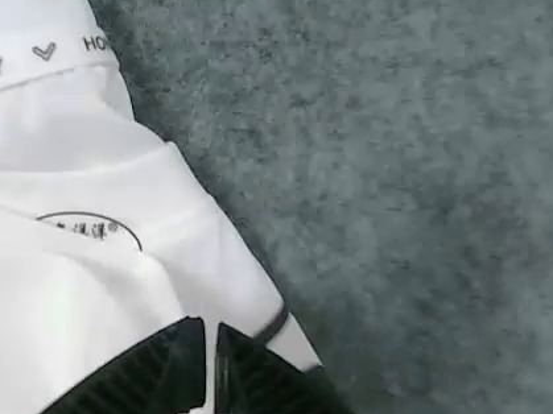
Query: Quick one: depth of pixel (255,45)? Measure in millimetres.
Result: Estimated at 184 mm.
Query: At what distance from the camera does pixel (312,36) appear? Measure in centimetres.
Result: Approximately 18.9 cm.
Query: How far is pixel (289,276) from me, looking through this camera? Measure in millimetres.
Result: I'd estimate 186 mm.
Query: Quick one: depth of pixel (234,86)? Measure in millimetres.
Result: It's about 182 mm away.
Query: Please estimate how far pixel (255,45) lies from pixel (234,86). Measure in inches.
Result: About 0.6 in.
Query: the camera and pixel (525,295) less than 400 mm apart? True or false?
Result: True.
